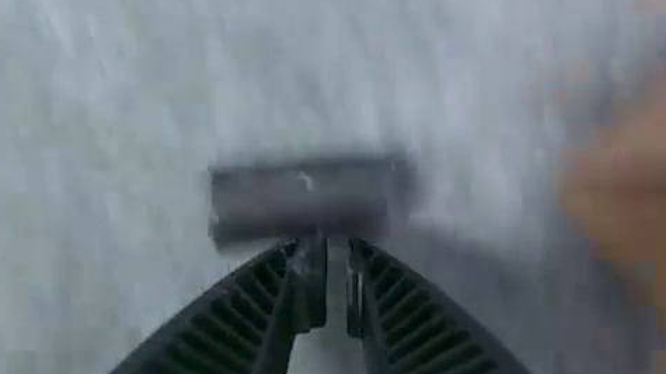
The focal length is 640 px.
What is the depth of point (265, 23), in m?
0.142
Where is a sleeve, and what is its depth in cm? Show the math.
Pixel: (309, 198)
Edges: (211, 205), (414, 189)
Size in the image = √((414 - 211)² + (205 - 189)²) = 204 px
True size ≈ 4.5 cm
Depth = focal length · true size / size in the image = 640 · 4.5 / 204 = 14.1 cm
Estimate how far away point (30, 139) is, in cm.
13.5
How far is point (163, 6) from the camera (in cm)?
14.0
